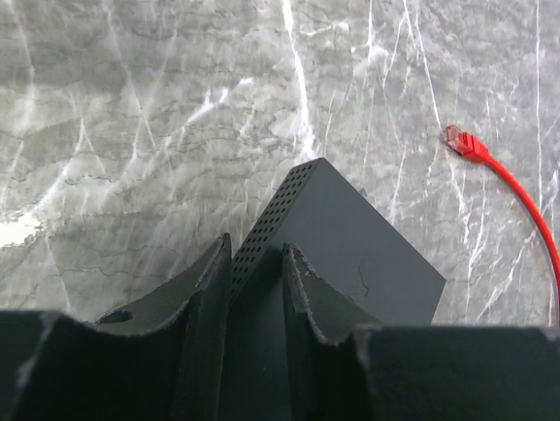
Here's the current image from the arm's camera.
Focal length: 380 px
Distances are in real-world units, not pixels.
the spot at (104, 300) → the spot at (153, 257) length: 24 millimetres
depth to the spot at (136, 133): 152 millimetres
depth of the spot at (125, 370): 50 millimetres
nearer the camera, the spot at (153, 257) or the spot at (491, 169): the spot at (153, 257)
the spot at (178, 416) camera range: 72 millimetres
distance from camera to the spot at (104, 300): 140 millimetres
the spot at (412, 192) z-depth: 234 millimetres
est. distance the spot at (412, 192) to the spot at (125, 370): 213 millimetres
